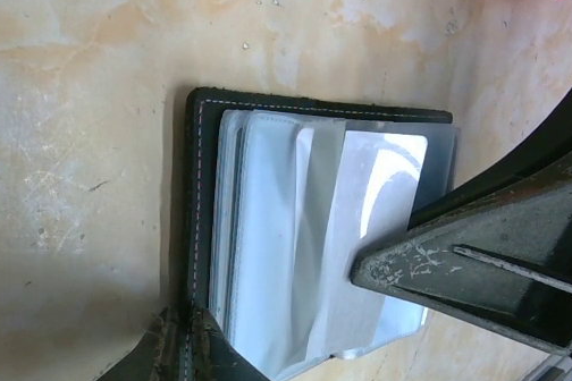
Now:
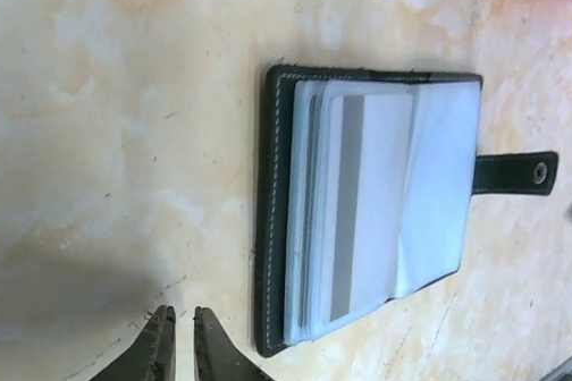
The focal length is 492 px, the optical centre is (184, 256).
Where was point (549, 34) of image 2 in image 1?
[533, 33]
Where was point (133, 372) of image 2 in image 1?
on the gripper
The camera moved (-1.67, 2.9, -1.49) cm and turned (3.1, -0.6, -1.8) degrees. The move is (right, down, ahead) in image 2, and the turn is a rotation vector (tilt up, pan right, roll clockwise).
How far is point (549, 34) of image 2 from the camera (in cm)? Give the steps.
In image 1: (533, 33)
Lens distortion: too large to triangulate
Depth by eye ≈ 29.0 cm
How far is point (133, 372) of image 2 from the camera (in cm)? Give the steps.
In image 1: it moves with the camera, so can't triangulate
Depth by eye ≈ 9.5 cm
